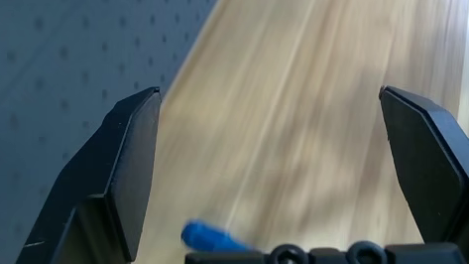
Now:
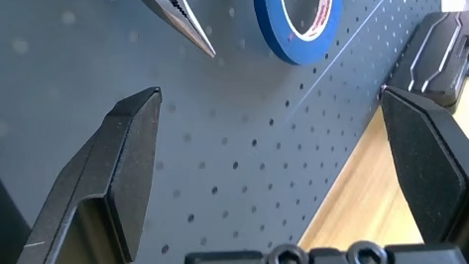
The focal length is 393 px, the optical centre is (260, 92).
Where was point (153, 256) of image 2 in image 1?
out of view
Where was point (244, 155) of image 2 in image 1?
out of view
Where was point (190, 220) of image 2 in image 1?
[12, 61]
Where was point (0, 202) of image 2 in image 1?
out of view
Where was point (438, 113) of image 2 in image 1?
on the gripper
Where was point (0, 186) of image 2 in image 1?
out of view
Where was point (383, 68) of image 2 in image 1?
out of view
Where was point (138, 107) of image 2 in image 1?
on the gripper
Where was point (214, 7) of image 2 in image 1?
out of view
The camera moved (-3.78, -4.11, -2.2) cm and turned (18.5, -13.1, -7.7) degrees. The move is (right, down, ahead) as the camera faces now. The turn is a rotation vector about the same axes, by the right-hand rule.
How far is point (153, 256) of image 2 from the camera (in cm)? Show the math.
In image 1: out of view, so can't triangulate
Estimated depth ≈ 22.3 cm
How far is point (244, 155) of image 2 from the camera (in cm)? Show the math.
In image 1: out of view, so can't triangulate
Estimated depth ≈ 28.1 cm
